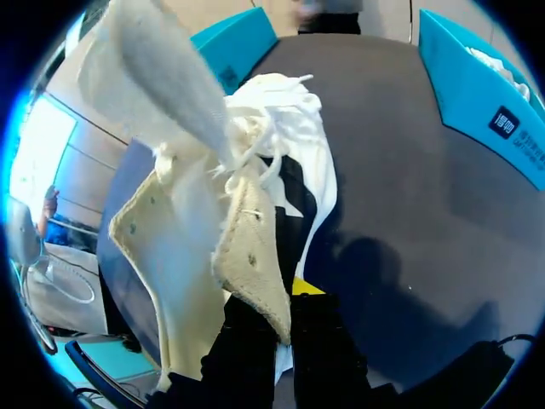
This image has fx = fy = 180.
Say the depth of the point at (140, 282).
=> Roughly 28.2 cm
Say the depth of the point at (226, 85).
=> Roughly 29.7 cm
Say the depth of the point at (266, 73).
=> Roughly 31.4 cm
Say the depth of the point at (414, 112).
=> Roughly 19.3 cm
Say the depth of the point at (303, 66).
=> Roughly 28.7 cm
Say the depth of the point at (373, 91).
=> Roughly 22.3 cm
